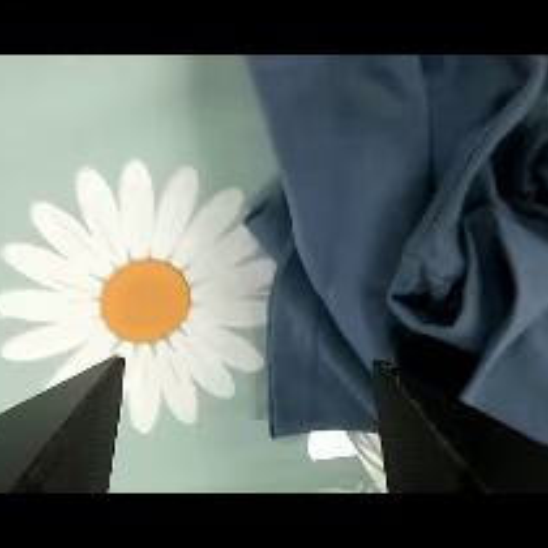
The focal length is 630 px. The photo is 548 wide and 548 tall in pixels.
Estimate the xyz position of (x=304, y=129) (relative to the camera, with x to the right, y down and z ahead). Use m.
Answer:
(0.013, -0.061, 0.265)

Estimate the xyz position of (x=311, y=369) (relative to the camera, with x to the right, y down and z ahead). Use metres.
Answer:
(0.018, 0.045, 0.293)

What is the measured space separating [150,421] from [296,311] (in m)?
0.081

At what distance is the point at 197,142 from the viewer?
25.6cm

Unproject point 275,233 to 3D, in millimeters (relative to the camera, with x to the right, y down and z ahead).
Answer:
(1, -18, 274)

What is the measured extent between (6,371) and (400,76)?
8.10 inches

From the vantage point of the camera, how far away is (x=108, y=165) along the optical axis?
24.7 cm

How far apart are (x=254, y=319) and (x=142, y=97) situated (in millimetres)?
105

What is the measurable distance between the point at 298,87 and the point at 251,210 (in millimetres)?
54

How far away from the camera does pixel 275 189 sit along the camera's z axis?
0.270 metres

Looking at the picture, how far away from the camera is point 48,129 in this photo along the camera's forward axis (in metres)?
0.238

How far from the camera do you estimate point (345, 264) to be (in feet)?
0.901

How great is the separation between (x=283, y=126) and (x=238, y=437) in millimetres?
142

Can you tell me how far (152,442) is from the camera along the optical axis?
0.915 feet

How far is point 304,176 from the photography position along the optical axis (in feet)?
0.876

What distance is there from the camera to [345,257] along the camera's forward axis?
274 mm

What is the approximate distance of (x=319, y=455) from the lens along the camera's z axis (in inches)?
12.15

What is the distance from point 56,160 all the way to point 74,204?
0.72 inches
